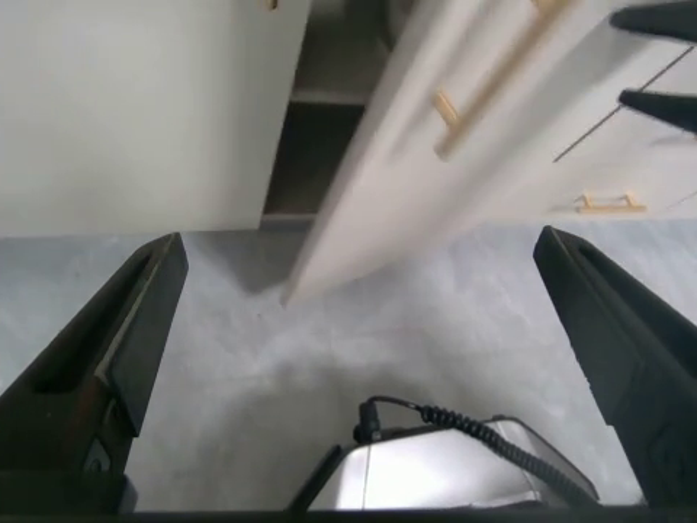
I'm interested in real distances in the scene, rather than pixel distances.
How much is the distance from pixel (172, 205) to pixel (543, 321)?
778 mm
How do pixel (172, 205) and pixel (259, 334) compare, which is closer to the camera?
Pixel (172, 205)
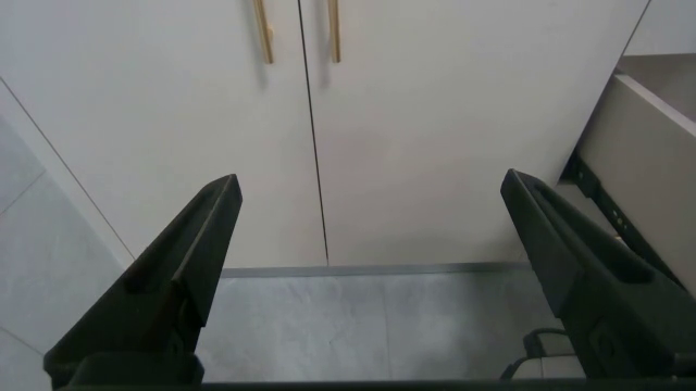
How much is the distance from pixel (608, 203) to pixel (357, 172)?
363 mm
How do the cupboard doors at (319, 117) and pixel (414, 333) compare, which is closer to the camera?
The cupboard doors at (319, 117)
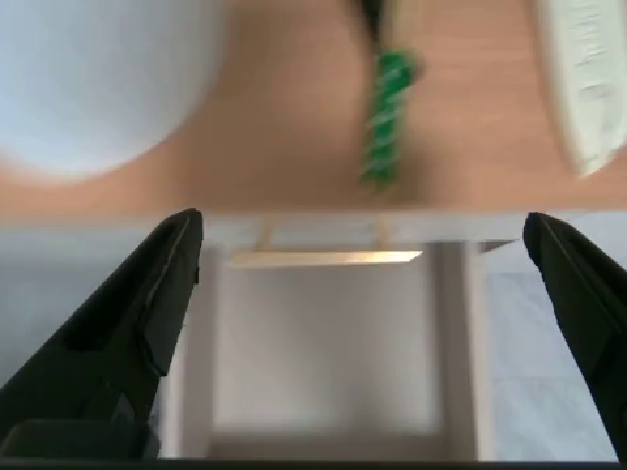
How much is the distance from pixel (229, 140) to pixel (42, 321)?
981 mm
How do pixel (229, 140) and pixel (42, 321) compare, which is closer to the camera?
Pixel (229, 140)
